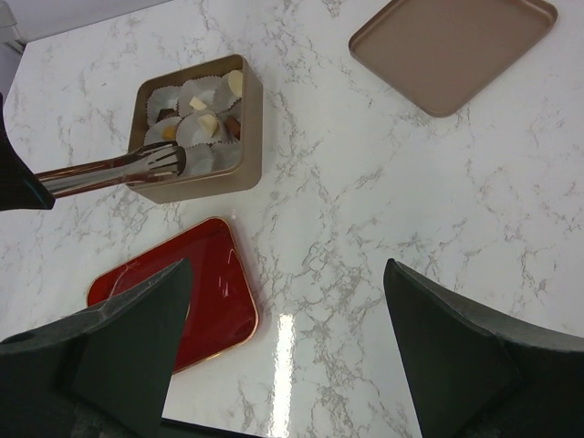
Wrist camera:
[INFO] camera-to-spot at pixel (126, 62) distance: 671 millimetres
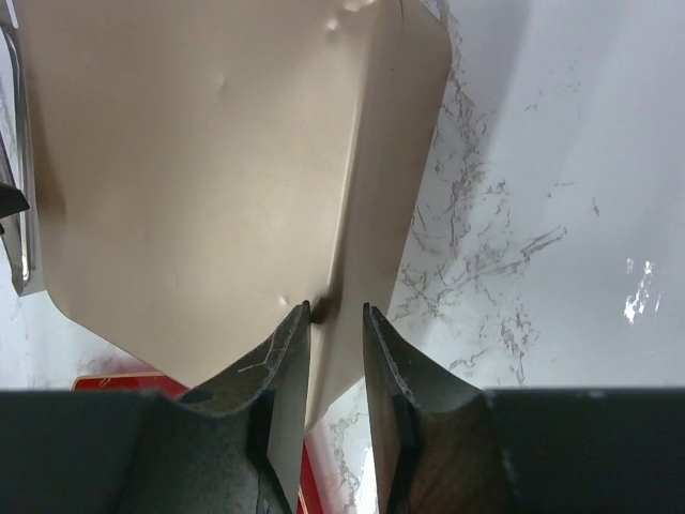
[INFO] camera-to-spot at pixel (511, 341) distance: 180 millimetres
